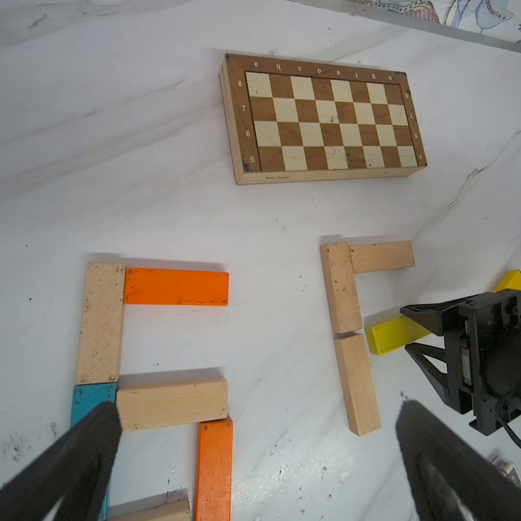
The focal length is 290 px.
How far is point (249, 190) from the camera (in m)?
0.31
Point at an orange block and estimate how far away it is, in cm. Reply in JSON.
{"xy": [152, 286], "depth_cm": 25.3}
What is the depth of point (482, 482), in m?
0.06
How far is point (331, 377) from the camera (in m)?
0.31
